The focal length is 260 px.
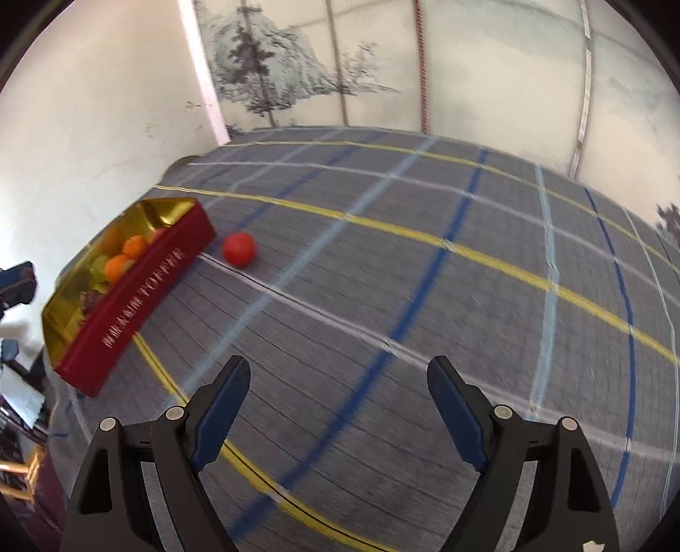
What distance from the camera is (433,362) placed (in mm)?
101

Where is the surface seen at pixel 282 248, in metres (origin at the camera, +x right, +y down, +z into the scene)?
(-0.052, -0.037, 0.238)

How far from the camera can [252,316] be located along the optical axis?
18.9 cm

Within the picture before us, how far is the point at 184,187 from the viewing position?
1.383ft

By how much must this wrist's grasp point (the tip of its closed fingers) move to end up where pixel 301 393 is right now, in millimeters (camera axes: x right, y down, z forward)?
(-23, 26, 17)

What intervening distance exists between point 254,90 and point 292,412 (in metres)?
1.616

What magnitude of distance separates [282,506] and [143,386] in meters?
0.142

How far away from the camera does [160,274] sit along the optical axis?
0.688 feet

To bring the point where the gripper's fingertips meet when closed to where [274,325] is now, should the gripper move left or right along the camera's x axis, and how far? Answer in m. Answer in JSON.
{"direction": "left", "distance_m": 0.046}

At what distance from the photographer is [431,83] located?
570 millimetres

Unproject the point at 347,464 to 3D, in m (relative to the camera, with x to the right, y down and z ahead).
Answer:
(0.005, 0.092, 0.114)

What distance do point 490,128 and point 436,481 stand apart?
2.755 feet

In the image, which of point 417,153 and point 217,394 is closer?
point 217,394

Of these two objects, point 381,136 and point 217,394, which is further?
point 381,136

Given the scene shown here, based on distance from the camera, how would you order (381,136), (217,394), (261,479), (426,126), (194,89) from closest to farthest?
(217,394) → (261,479) → (381,136) → (426,126) → (194,89)

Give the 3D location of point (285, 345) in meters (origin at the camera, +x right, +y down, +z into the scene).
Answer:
(-0.035, 0.038, 0.170)

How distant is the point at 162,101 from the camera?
3.472 feet

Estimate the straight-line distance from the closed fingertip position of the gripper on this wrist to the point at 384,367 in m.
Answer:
0.036

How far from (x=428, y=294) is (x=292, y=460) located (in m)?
0.141

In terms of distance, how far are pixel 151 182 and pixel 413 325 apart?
1845mm

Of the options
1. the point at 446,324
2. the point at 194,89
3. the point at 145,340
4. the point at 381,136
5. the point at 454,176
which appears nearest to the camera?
the point at 446,324

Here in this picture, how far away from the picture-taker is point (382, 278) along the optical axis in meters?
0.199

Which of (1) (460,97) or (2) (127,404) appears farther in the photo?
(1) (460,97)

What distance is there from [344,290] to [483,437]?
0.148m

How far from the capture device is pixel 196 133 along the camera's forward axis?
1388 millimetres

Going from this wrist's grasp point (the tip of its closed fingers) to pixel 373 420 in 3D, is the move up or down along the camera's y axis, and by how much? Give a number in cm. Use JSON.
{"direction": "down", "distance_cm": 3.6}

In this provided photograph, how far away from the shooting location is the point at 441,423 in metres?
0.122
